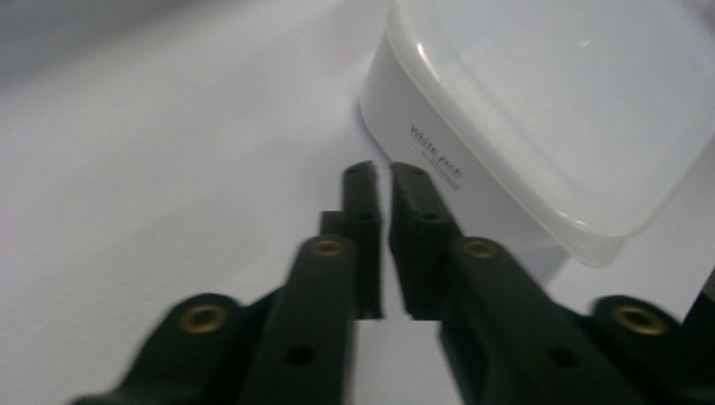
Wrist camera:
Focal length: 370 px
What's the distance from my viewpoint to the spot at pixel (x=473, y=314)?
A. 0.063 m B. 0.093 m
A

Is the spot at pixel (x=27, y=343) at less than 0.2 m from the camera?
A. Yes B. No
A

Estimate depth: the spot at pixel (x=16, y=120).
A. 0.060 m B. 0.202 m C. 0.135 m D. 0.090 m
C

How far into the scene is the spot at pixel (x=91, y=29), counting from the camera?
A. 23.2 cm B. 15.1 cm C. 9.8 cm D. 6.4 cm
B

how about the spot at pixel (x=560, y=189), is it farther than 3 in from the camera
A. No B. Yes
B

